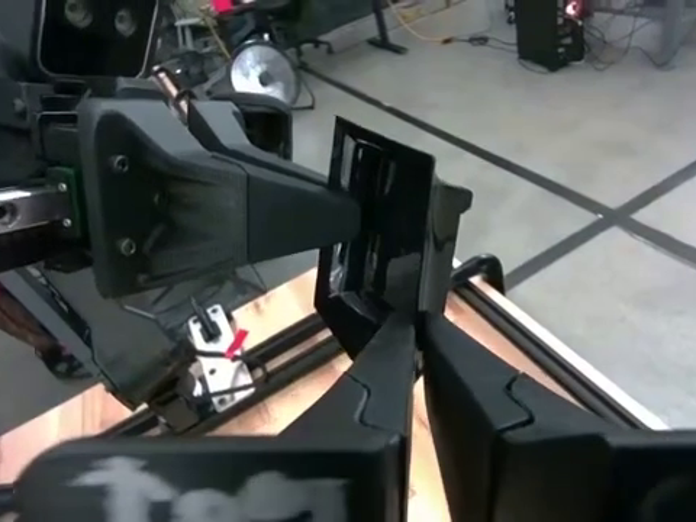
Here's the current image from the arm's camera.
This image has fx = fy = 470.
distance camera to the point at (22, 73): 0.160 m.
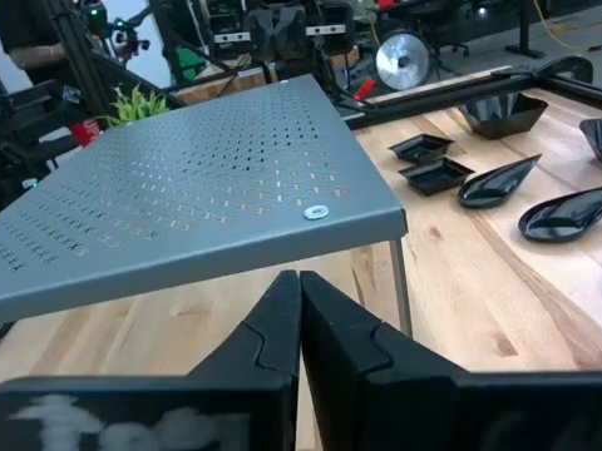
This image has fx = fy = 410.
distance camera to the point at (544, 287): 0.303 m.
